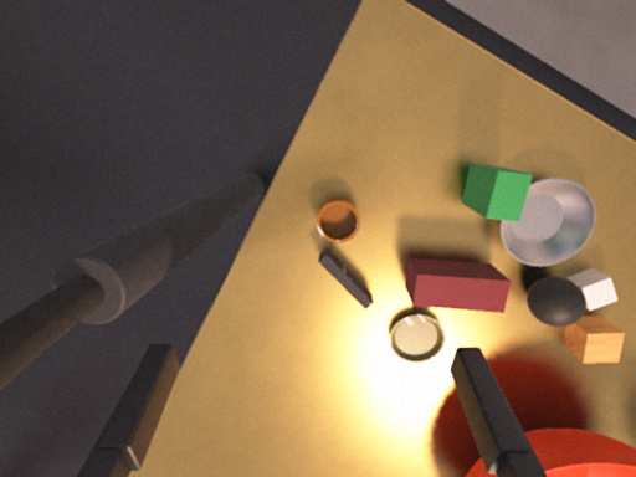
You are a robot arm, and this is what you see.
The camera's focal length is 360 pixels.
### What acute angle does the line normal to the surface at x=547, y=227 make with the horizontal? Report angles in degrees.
90°

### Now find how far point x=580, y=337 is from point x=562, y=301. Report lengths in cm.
7.3 centimetres

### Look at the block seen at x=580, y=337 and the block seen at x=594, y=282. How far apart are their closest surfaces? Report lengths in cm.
2.3 centimetres

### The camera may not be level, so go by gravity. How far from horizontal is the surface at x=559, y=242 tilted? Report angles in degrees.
45°

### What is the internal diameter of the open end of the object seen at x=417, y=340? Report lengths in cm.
6.0 centimetres

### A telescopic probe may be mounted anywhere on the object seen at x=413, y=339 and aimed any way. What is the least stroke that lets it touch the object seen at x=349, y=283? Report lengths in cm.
4.4 centimetres

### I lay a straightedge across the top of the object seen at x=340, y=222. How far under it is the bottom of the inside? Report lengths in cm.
1.6 centimetres

